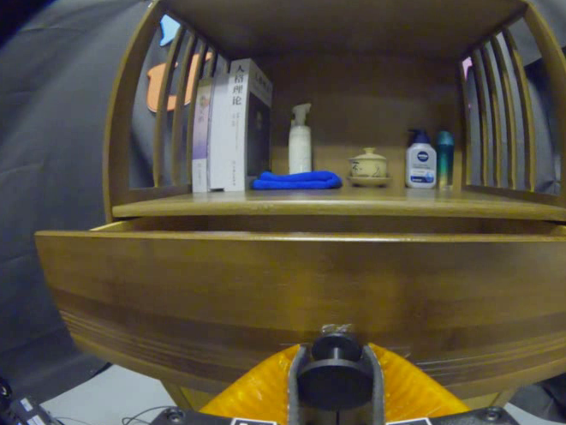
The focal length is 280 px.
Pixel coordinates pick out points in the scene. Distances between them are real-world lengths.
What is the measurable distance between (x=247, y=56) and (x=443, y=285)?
64.1 centimetres

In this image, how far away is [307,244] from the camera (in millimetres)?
132

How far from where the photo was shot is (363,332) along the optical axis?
0.422 feet

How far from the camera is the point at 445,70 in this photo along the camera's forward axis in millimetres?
454

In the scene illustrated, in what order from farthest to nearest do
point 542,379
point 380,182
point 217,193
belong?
point 380,182
point 217,193
point 542,379

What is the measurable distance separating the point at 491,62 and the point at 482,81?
0.06 meters

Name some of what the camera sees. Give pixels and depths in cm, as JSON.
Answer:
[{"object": "small lidded pot", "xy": [368, 166], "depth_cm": 46.1}, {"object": "drawer", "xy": [344, 295], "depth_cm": 13.0}, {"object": "wooden cabinet", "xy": [344, 97], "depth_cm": 52.0}, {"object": "white spray bottle", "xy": [299, 140], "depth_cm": 51.0}, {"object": "folded blue cloth", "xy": [298, 179], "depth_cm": 42.6}, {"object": "white lotion bottle", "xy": [422, 161], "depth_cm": 47.2}]

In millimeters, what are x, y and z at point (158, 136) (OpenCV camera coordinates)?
(-188, -130, 363)

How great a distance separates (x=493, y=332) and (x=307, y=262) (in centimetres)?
12.4

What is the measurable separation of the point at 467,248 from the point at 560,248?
0.07 meters

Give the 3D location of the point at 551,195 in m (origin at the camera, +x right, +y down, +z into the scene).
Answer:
(0.303, -0.035, 0.203)

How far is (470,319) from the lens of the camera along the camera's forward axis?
0.12 m

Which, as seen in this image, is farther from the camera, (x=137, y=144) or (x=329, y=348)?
(x=137, y=144)

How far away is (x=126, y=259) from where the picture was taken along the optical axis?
15.3 cm

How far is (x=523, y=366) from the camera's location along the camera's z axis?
0.344 feet

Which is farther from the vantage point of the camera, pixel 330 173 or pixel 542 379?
pixel 330 173

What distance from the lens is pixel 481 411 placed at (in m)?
0.04

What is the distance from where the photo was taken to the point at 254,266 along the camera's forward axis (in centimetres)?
13.8
